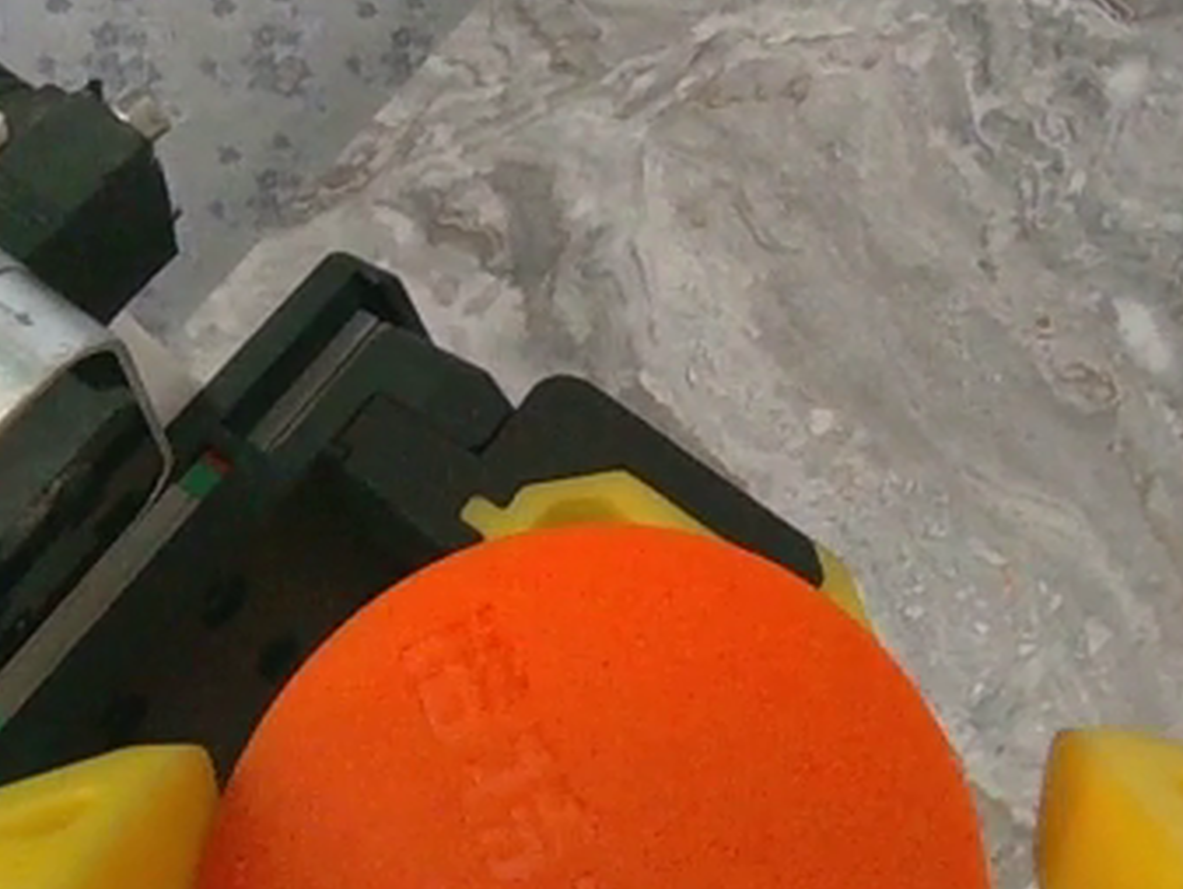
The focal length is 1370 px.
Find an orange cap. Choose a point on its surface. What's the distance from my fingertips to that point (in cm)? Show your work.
Where the fingertips would meet: pixel (632, 802), depth ≈ 9.3 cm
Orange cap: pixel (600, 834), depth ≈ 8.2 cm
Forward = object depth − fingertip depth = 8.2 − 9.3 = -1.1 cm
Right of the fingertips ≈ -0.2 cm
Down from the fingertips ≈ -0.2 cm
Distance = √(forward² + right² + down²) = √((-1.1)² + (-0.2)² + (-0.2)²) = 1.1 cm
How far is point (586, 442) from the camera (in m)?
0.153
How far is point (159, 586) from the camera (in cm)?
15.0
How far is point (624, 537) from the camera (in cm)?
9.4
